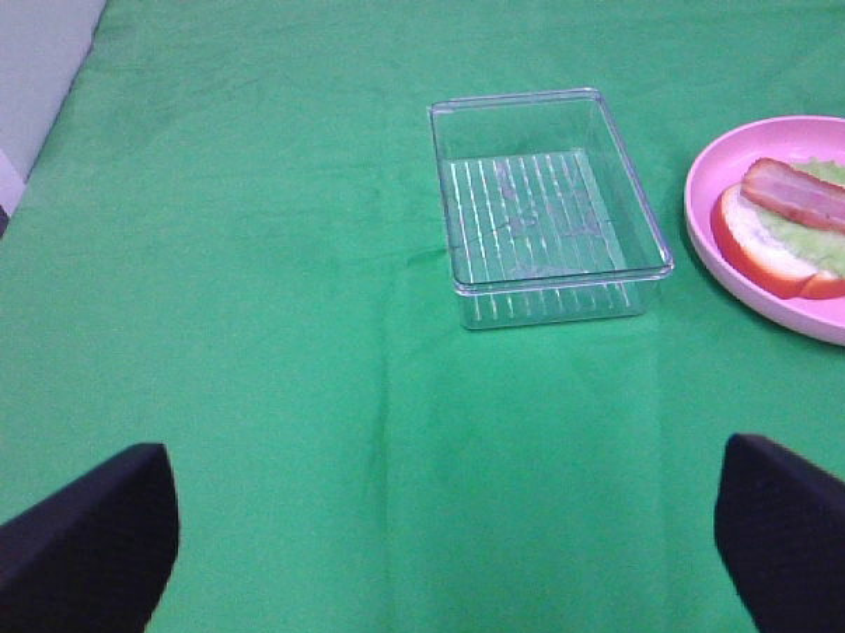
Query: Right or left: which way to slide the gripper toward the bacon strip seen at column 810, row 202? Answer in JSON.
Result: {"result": "right"}
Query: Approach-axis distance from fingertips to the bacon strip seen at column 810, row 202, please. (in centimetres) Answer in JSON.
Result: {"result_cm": 35.7}
